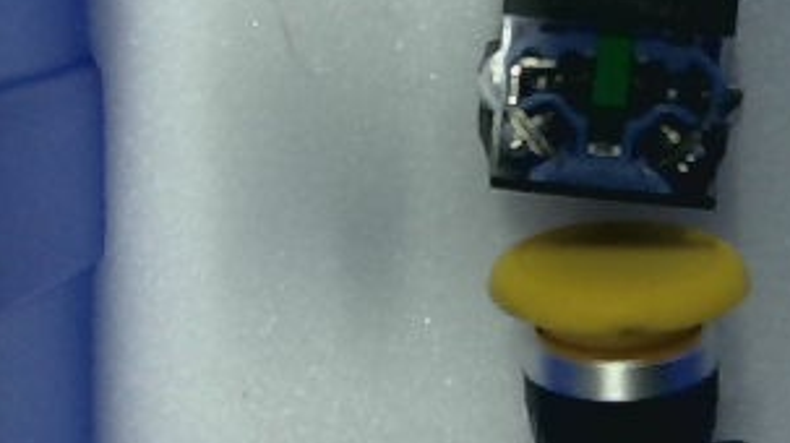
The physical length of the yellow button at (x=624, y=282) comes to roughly 38 mm.
